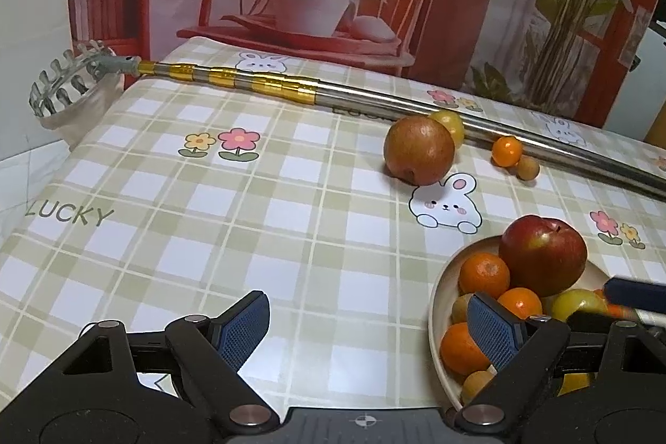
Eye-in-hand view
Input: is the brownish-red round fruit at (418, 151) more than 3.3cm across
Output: yes
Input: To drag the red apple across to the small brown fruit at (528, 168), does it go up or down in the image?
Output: up
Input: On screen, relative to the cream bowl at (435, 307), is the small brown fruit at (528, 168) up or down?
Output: up
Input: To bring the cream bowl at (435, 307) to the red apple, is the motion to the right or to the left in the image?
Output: right
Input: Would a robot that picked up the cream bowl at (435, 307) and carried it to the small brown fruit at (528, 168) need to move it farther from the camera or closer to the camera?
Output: farther
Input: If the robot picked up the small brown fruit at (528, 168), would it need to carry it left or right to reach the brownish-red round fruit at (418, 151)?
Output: left
